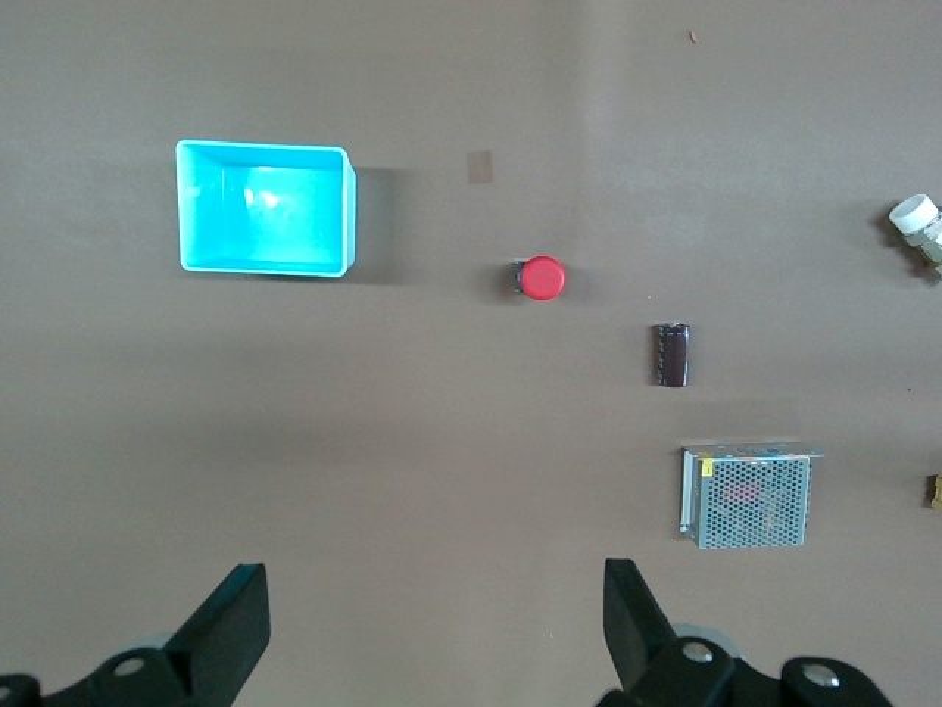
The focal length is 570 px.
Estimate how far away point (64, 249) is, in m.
0.557
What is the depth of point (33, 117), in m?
0.535
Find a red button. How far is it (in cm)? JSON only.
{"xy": [540, 273], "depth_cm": 49.1}
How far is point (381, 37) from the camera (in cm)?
52.7
